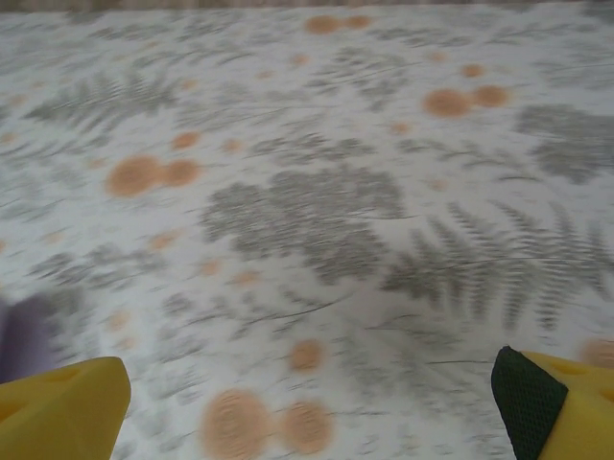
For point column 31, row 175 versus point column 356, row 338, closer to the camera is point column 356, row 338.
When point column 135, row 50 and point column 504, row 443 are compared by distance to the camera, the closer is point column 504, row 443.
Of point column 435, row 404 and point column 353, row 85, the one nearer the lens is point column 435, row 404.
